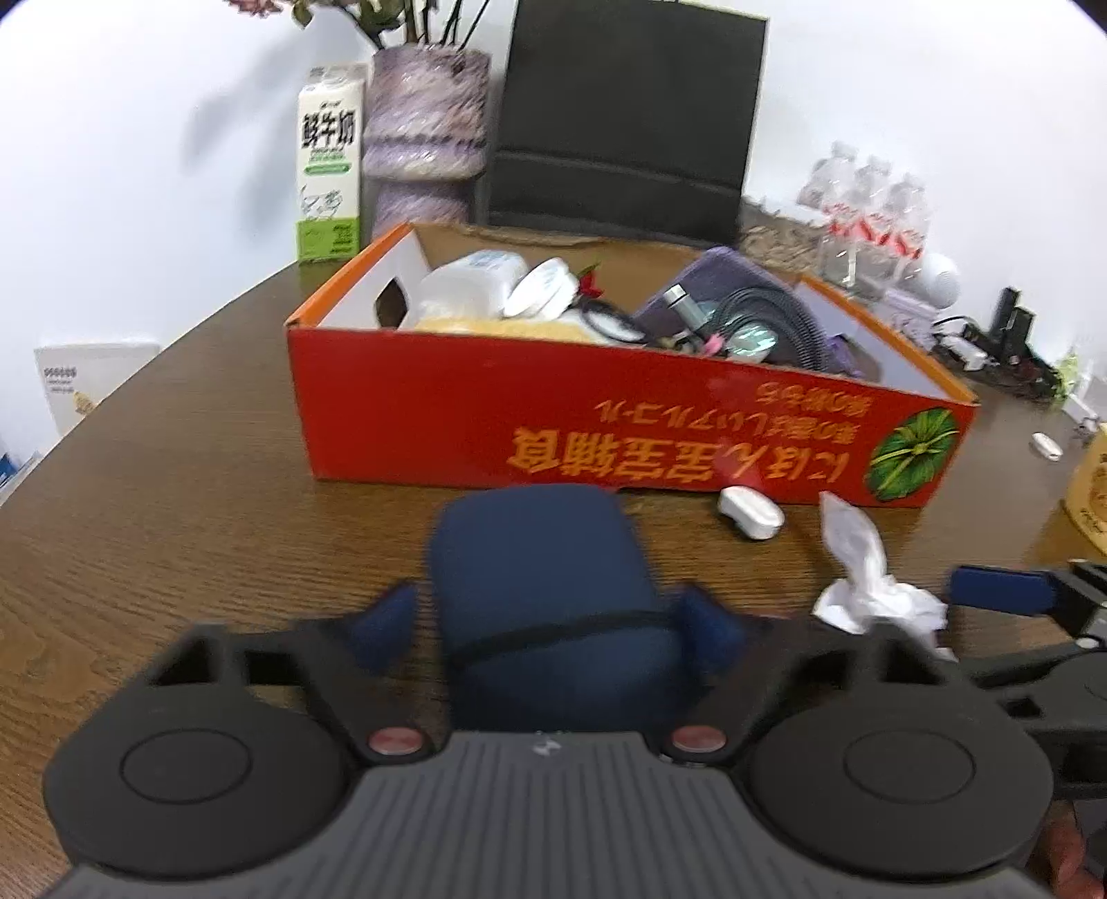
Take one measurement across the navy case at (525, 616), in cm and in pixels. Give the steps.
True size: about 6.3 cm
Endpoints: (439, 629), (660, 596)
Apparent size = sqrt((660 - 439)^2 + (629 - 596)^2) = 223 px
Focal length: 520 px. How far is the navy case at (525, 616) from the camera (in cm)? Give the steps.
Depth = focal length * true size / apparent size = 520 * 6.3 / 223 = 14.7 cm
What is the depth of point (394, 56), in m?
0.37
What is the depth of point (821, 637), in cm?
8.7
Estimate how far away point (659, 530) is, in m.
0.21
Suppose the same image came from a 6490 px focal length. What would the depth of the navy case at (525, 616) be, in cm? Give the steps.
Depth = focal length * true size / apparent size = 6490 * 6.3 / 223 = 183.3 cm
